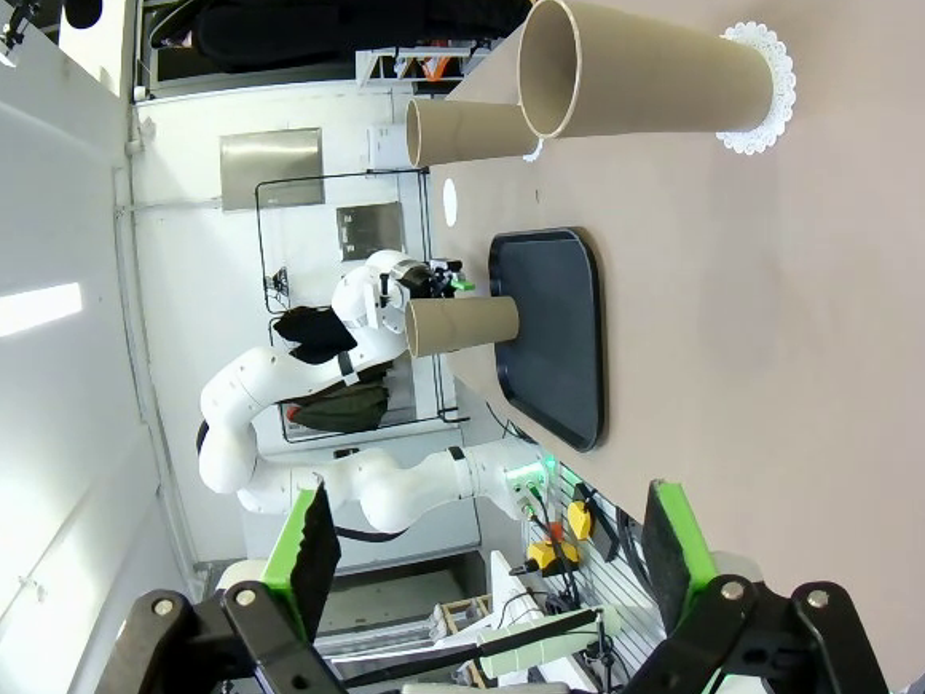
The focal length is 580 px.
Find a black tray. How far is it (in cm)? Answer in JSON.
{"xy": [544, 268], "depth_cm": 73.2}
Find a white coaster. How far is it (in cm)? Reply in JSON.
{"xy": [753, 34], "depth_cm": 33.3}
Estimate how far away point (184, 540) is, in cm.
413.9
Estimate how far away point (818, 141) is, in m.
0.304
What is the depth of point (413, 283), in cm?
93.5
